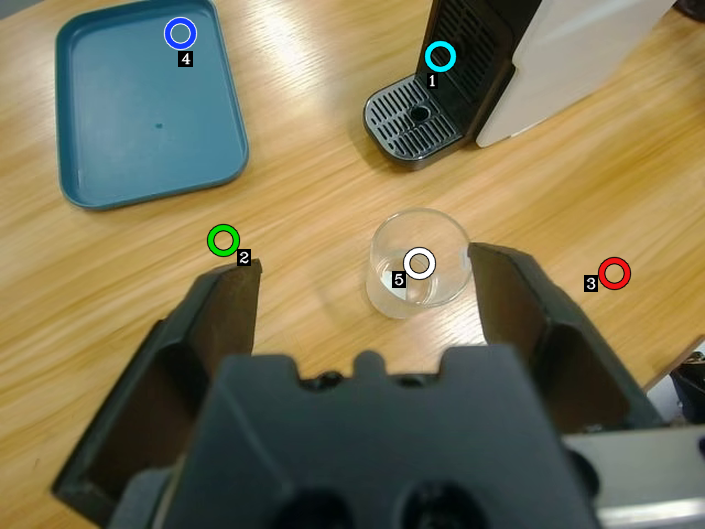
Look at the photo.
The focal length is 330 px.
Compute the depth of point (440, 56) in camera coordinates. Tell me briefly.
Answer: I'd say 0.283 m.
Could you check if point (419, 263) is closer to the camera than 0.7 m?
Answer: yes
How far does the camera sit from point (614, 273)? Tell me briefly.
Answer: Point (614, 273) sits about 0.314 m away.
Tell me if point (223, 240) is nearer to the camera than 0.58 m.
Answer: yes
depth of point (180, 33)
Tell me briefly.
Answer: Somewhere near 0.347 m.
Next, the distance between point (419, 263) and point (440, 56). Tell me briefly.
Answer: I get 0.180 m.
